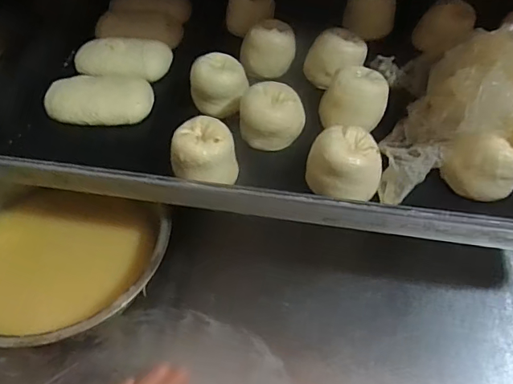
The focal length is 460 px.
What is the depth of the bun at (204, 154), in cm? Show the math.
Edge pixels: (203, 115), (203, 182)
Real size ≈ 5.8 cm
Size in the image = 182 - 115 = 67 px
Depth = focal length × real size / size in the image = 460 × 5.8 / 67 = 39.8 cm
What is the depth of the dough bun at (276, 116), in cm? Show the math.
Edge pixels: (272, 81), (272, 151)
Real size ≈ 6.6 cm
Size in the image = 151 - 81 = 70 px
Depth = focal length × real size / size in the image = 460 × 6.6 / 70 = 43.4 cm
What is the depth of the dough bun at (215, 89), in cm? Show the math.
Edge pixels: (219, 52), (219, 118)
Real size ≈ 6.8 cm
Size in the image = 118 - 52 = 66 px
Depth = focal length × real size / size in the image = 460 × 6.8 / 66 = 47.4 cm
